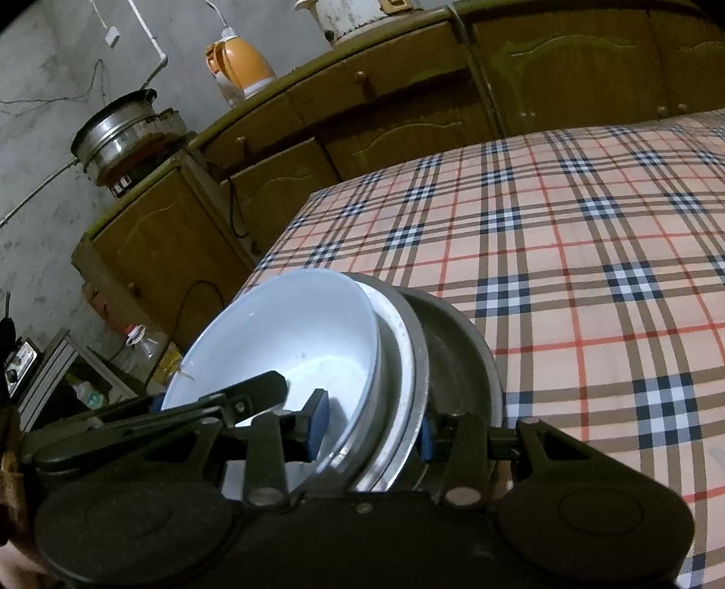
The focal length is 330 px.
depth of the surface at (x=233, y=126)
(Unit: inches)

Approx. 26.9 in

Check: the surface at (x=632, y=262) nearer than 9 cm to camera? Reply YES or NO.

NO

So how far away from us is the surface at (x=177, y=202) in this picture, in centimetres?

Approx. 81.7 cm

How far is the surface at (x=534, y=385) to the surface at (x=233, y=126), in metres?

Approx. 0.829 m

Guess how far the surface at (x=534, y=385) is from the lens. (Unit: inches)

Approx. 6.5 in

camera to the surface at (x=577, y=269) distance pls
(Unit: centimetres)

Approx. 20.3 cm

